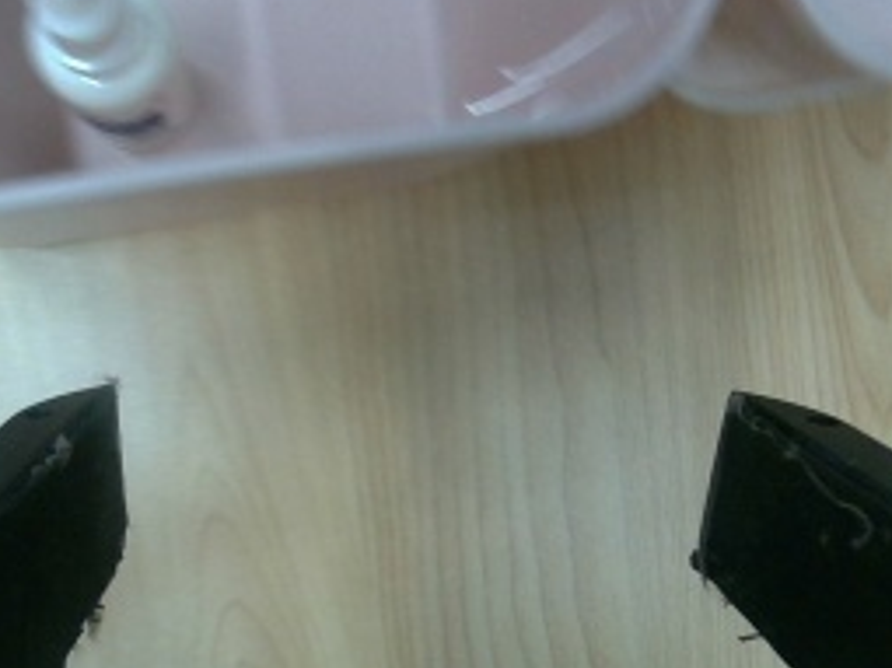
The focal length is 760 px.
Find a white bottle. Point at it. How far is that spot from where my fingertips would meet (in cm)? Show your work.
Where the fingertips would meet: at (398, 442), depth ≈ 11.2 cm
White bottle: at (99, 36), depth ≈ 14.5 cm
Forward = object depth - fingertip depth = 14.5 - 11.2 = 3.3 cm
Right of the fingertips ≈ -5.5 cm
Down from the fingertips ≈ -7.6 cm
Total distance = √(forward² + right² + down²) = √(3.3² + (-5.5)² + (-7.6)²) = 9.9 cm
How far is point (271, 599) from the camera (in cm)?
24.4
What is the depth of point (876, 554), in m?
0.07
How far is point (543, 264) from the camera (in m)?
0.23
